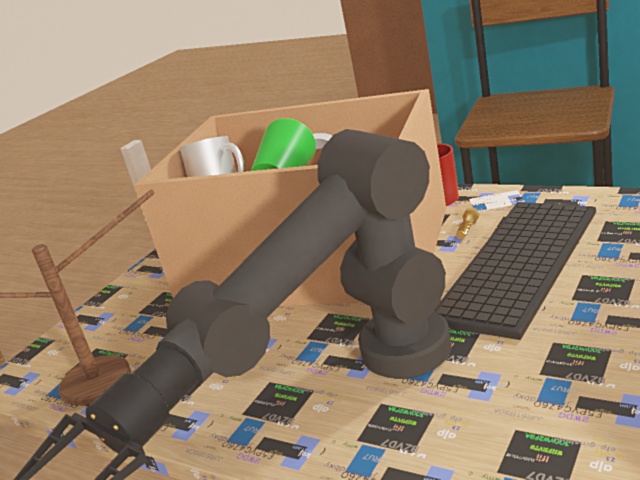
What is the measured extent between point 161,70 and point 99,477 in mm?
6071

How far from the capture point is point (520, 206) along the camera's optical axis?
1238mm

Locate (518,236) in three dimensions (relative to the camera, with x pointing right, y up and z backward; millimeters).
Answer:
(307, 5, -1156)

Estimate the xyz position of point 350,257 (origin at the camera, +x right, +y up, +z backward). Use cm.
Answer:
(3.8, -2.2, -92.5)

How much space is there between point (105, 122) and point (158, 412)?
4.75 meters

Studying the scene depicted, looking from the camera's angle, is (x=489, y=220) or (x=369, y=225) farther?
(x=489, y=220)

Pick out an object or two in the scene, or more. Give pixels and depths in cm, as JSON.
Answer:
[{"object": "keyboard", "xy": [515, 269], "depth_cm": 107.1}, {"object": "bolt", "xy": [467, 222], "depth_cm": 122.3}]

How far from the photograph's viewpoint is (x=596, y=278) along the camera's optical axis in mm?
1036

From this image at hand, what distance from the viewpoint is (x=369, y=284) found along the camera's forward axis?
2.931 feet

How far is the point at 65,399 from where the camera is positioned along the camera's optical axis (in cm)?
102.6

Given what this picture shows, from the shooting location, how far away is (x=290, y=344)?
1.05 meters

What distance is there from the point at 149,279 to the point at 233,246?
10.81 inches

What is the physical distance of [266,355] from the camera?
1.04 m

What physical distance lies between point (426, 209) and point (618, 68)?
1640mm

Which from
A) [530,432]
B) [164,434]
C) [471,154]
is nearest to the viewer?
[530,432]

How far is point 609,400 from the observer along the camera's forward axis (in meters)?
0.82

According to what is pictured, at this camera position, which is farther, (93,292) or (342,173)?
(93,292)

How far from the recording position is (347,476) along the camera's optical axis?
2.631 ft
